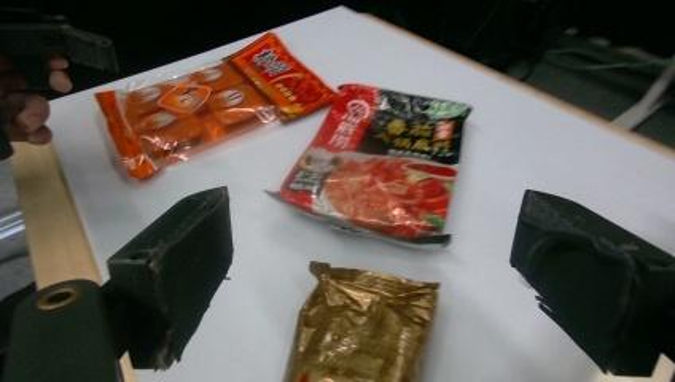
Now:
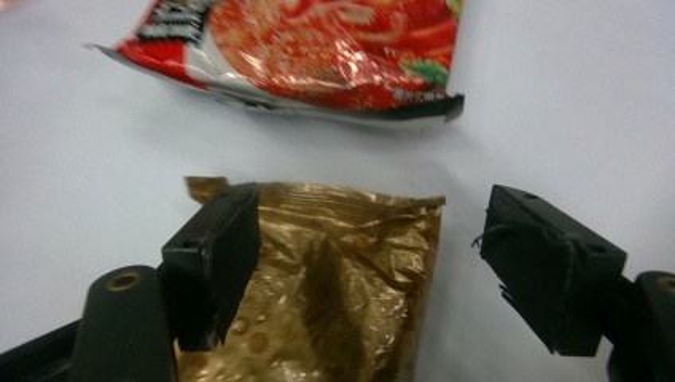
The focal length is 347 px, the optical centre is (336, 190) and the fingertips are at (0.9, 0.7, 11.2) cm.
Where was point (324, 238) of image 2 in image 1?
[378, 299]
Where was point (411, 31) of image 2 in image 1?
[426, 199]
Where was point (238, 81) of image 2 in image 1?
[337, 216]
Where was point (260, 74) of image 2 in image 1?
[349, 213]
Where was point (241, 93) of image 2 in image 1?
[337, 221]
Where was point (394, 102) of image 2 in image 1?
[415, 234]
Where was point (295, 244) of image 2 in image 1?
[363, 301]
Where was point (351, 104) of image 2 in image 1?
[394, 233]
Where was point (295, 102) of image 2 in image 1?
[365, 229]
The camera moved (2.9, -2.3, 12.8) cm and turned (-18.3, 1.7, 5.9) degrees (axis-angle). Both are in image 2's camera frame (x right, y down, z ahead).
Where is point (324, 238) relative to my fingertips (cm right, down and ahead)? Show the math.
Match in image 1: (378, 299)
Lens distortion: small
Corrected for the turn = (378, 299) rotated by (18.3, -1.7, -5.9) degrees = (371, 181)
Disparity in y = 181 − 238 = -57 px
Pixels from centre = 181 − 190 = -9 px
Depth = (focal length × move down − pixels from centre × move ahead) ÷ disparity = (347 × (-2.3) − (-9) × 12.8) ÷ (-57) = (-798.1 − (-115.2)) ÷ (-57) = -682.9 ÷ (-57) = 12.0 cm
Right of the camera = (x − centre x) × depth ÷ focal length = (324 − 336) × 12.0 ÷ 347 = -0.4 cm
Down from the camera = (y − centre y) × depth ÷ focal length = (238 − 190) × 12.0 ÷ 347 = 1.7 cm
Offset = (right, down, depth) − fingertips = (-0.4, 1.7, 12.0) − (0.9, 0.7, 11.2) = (-1.3, 1.0, 0.8) cm
Would the fingertips close on that exact spot? maybe
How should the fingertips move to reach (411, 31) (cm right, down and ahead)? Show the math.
Match in image 1: (426, 199)
Lens distortion: small
Corrected for the turn = (426, 199) rotated by (18.3, -1.7, -5.9) degrees = (414, 76)
Disparity in y = 76 − 31 = 45 px
Pixels from centre = 76 − 190 = -114 px
Depth = (focal length × move down − pixels from centre × move ahead) ÷ disparity = (347 × (-2.3) − (-114) × 12.8) ÷ 45 = (-798.1 − (-1459.2)) ÷ 45 = 661.1 ÷ 45 = 14.7 cm
Right of the camera = (x − centre x) × depth ÷ focal length = (411 − 336) × 14.7 ÷ 347 = 3.2 cm
Down from the camera = (y − centre y) × depth ÷ focal length = (31 − 190) × 14.7 ÷ 347 = -6.7 cm
Offset = (right, down, depth) − fingertips = (3.2, -6.7, 14.7) − (0.9, 0.7, 11.2) = (2.3, -7.4, 3.5) cm
Would the fingertips close on that exact spot? no
